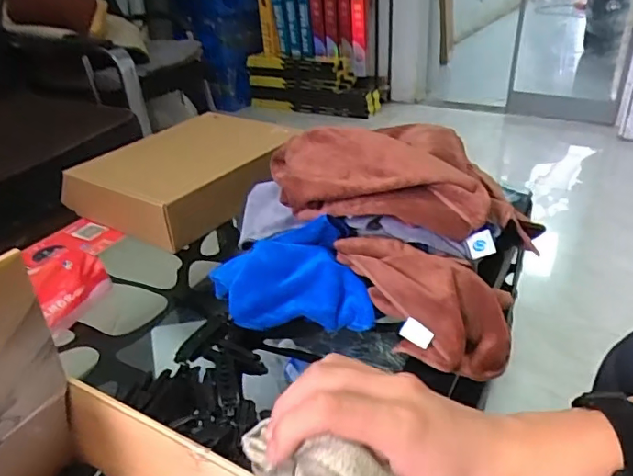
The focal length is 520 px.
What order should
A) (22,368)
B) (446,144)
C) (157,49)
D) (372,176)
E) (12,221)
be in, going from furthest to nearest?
(157,49) > (12,221) > (446,144) > (372,176) > (22,368)

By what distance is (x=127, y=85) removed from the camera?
1.760 m

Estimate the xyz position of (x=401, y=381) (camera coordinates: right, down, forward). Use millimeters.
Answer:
(47, 79, 287)

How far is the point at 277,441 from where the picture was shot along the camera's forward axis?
26.4 cm

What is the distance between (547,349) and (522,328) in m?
0.070

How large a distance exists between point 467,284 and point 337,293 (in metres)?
0.151

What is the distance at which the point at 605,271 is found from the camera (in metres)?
1.605

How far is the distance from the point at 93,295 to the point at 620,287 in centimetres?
146.7

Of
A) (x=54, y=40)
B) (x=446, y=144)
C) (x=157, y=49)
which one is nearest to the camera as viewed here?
(x=446, y=144)

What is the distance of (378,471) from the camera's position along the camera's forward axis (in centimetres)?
26.2

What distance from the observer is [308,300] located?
0.618 meters

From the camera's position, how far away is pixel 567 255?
1.637 metres

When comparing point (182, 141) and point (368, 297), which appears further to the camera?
point (182, 141)

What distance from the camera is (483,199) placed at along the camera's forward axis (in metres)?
0.634

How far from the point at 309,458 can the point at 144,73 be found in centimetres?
221.8

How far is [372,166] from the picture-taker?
2.054 feet

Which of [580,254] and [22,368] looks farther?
[580,254]

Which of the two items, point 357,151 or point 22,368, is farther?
point 357,151

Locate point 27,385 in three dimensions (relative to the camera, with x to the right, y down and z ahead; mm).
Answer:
(-219, 112, 395)

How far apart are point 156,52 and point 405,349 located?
2.171m

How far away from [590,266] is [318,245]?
1274mm

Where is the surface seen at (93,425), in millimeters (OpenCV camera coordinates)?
(-186, 156, 435)

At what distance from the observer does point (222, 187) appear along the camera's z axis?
0.912 metres
